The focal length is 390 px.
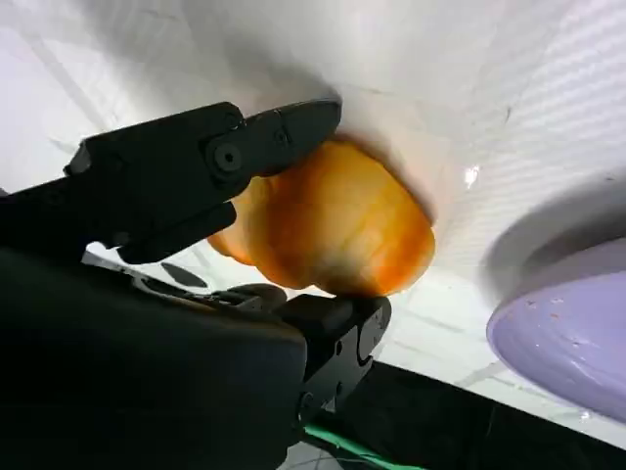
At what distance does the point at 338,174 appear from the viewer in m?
0.115

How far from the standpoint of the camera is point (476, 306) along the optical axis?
0.209 m

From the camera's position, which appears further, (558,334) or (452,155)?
(558,334)

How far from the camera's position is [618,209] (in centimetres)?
11.2

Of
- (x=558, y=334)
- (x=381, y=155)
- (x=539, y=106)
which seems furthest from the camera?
(x=558, y=334)

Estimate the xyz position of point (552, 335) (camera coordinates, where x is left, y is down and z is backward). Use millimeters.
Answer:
(-113, 46, -180)

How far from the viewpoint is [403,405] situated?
67.9cm

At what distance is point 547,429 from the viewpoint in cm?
64.0

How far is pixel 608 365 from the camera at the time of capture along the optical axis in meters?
0.186

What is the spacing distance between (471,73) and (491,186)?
4.3 centimetres

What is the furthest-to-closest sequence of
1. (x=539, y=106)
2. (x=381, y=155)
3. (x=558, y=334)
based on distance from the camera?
(x=558, y=334), (x=381, y=155), (x=539, y=106)

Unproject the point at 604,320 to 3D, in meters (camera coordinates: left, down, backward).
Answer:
(-0.122, 0.034, -0.158)

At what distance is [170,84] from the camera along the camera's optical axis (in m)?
0.152

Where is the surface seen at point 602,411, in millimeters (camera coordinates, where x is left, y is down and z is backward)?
(-148, 89, -195)

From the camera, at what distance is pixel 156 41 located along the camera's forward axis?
0.134 meters

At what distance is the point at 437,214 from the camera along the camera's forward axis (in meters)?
0.152

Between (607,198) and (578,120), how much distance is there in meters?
0.030

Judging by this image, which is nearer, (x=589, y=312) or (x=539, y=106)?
(x=539, y=106)

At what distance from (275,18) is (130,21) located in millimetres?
59

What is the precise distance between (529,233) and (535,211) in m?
0.014

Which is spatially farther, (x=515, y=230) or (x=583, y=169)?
(x=515, y=230)

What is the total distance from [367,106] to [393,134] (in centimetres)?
1.3

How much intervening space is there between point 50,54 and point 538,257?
0.736 feet
